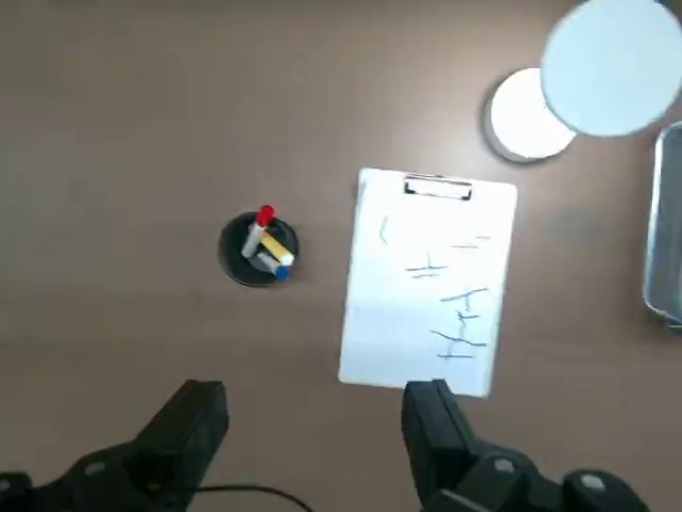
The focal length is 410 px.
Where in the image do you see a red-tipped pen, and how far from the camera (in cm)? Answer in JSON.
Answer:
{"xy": [264, 221], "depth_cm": 47.3}

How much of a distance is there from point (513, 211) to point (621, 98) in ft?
0.784

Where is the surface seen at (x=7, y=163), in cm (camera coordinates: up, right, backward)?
(13.9, -48.4, -58.8)

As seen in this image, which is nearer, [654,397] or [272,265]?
[272,265]

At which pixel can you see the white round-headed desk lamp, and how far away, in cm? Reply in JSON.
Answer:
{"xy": [581, 90], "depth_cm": 35.3}

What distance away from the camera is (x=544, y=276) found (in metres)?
0.585

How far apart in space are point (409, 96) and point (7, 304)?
0.658m

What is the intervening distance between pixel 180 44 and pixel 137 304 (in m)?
0.376

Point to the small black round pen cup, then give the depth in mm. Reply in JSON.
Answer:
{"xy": [258, 253], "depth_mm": 563}

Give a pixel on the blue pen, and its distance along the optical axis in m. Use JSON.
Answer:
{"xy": [279, 268], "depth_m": 0.472}

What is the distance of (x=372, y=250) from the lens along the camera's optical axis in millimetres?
587

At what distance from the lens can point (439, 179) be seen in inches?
22.69

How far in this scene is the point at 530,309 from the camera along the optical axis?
0.589 meters

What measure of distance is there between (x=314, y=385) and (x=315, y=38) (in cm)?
49.3

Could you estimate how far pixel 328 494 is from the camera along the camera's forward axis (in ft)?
2.021

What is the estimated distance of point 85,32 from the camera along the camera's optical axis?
1.879 ft

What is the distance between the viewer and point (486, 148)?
57.5cm

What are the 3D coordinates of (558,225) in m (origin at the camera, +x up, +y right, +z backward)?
(0.049, 0.303, -0.580)

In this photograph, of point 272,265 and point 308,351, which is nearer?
point 272,265

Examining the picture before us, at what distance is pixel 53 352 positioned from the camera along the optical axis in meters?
0.608
